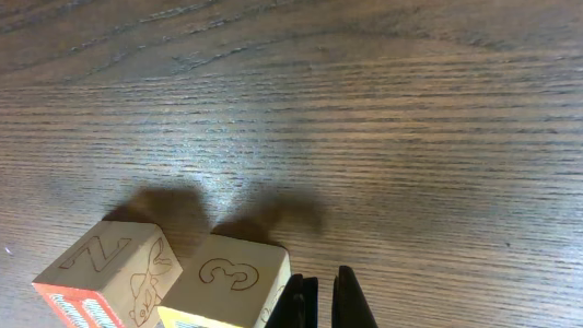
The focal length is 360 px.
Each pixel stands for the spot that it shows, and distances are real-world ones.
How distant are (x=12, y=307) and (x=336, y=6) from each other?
0.268 m

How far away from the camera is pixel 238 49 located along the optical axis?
0.084 m

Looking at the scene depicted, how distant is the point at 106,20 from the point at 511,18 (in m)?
0.092

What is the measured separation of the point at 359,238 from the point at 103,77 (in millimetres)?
86

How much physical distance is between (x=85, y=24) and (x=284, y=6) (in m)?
0.055

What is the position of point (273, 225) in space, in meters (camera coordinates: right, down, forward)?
(-0.005, 0.019, 0.112)

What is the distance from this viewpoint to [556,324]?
3.77 inches

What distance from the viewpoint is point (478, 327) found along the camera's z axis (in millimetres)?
106

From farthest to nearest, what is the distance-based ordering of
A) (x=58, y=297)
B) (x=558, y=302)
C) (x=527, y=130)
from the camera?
(x=58, y=297) → (x=558, y=302) → (x=527, y=130)

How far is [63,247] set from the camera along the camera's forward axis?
0.164 meters

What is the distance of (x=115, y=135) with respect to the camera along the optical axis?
0.113m

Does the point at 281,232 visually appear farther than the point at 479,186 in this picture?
Yes

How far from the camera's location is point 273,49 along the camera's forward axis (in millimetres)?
81

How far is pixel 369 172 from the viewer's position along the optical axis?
90 mm

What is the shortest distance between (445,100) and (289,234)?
0.203 ft

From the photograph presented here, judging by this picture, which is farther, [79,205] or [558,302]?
[79,205]

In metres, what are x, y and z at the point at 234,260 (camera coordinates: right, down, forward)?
(-0.017, 0.030, 0.111)

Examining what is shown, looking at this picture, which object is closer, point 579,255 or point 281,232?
point 579,255

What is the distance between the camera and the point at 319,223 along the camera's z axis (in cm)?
10.5

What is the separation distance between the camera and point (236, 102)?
0.302ft

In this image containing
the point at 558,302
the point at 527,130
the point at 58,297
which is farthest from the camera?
the point at 58,297

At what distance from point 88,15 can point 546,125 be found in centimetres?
11.1

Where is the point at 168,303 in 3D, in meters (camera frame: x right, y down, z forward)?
(-0.034, 0.039, 0.100)
